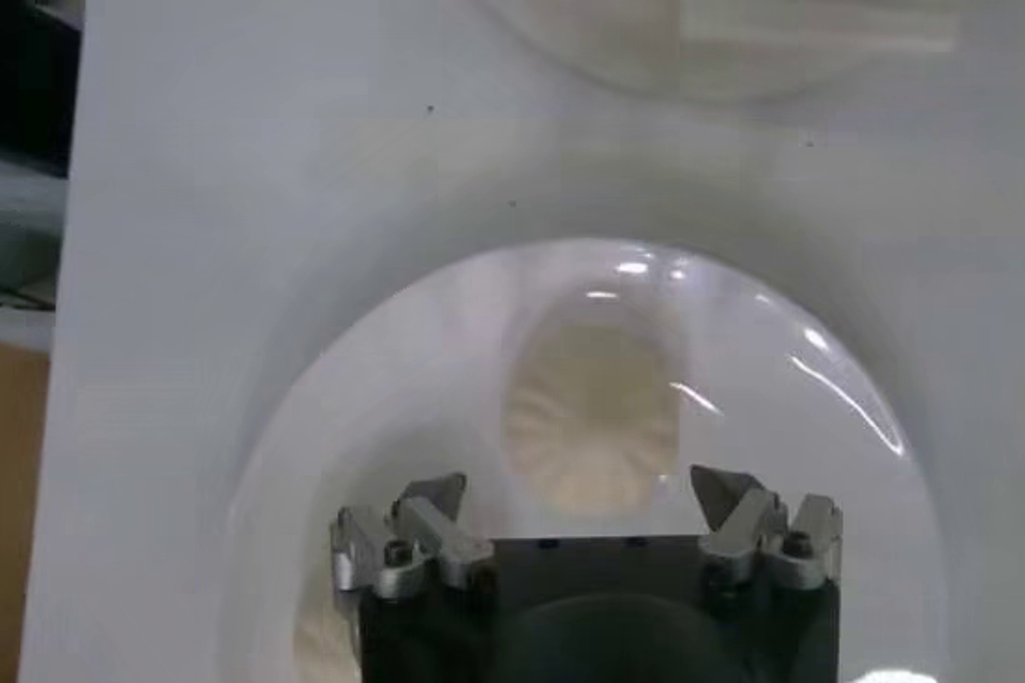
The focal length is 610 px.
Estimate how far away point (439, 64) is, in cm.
29.5
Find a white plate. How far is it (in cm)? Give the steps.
Location: (385, 418)
Edges: (251, 461), (912, 459)
Size in pixels = sqrt((912 - 251)^2 + (461 - 459)^2) = 661 px
Real size ≈ 29.0 cm
Distance from the camera = focal length * real size / size in pixels = 610 * 29.0 / 661 = 26.8 cm
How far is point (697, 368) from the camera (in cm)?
28.5
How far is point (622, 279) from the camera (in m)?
0.27
